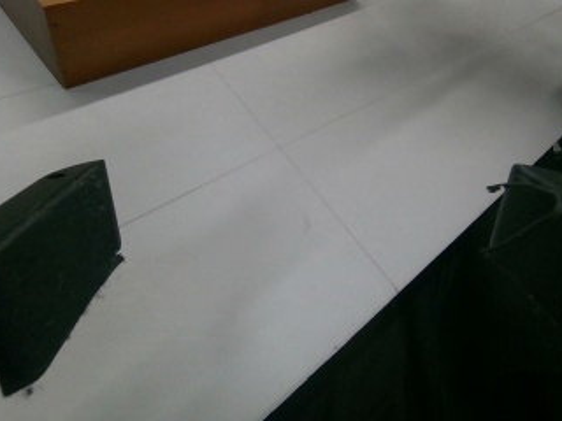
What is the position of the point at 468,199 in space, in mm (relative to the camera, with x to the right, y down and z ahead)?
(128, -8, 260)

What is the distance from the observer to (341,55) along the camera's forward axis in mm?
292

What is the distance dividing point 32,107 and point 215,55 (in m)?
0.11

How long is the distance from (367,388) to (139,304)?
11.2cm

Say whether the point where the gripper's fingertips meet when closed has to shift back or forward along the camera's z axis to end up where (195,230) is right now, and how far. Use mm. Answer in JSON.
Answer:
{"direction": "forward", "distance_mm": 81}

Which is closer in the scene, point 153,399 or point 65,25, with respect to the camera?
point 153,399

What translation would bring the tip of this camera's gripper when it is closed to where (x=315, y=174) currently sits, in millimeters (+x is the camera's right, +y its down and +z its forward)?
(16, -17, 121)

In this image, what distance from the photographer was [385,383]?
0.18 meters

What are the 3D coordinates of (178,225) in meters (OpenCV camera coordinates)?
(-0.050, 0.007, 0.187)

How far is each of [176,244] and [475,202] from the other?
0.20m

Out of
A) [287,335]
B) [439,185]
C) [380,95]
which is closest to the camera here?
[287,335]

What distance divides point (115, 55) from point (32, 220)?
180 millimetres

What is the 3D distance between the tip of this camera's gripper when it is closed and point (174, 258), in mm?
93

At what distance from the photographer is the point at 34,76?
0.20m

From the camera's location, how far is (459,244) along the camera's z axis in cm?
24.2

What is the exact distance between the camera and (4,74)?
0.648 ft

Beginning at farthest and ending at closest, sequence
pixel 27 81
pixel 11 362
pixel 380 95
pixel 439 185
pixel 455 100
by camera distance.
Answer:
pixel 455 100 → pixel 380 95 → pixel 439 185 → pixel 27 81 → pixel 11 362

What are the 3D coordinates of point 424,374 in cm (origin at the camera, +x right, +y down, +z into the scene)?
(7.2, 8.2, 19.1)

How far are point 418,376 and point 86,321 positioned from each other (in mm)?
157

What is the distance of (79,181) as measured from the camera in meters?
0.07

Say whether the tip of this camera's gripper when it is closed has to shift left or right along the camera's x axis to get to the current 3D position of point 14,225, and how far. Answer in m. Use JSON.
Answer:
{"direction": "left", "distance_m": 0.047}

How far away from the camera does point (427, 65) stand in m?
0.32

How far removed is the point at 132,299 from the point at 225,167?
85 millimetres

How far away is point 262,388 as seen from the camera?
16.3 centimetres

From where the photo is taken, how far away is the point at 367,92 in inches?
11.07

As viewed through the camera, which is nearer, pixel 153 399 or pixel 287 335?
pixel 153 399

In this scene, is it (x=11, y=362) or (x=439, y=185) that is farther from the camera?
(x=439, y=185)
